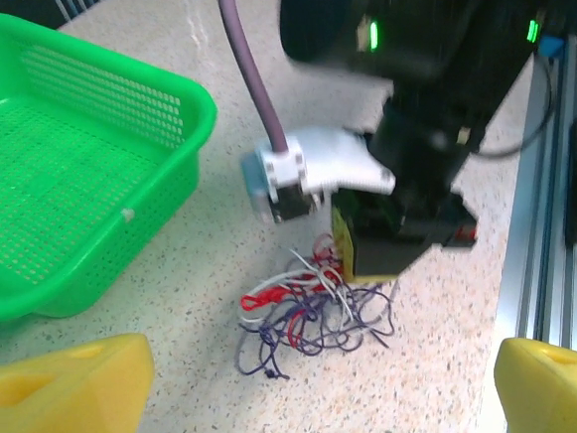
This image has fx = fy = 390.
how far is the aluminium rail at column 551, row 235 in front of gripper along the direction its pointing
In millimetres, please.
about 277 mm
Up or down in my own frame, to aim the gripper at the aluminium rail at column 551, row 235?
down
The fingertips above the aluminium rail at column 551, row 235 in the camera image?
no
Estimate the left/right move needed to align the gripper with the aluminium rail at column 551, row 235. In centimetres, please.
right by 23.3 cm
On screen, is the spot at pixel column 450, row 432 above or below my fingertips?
below
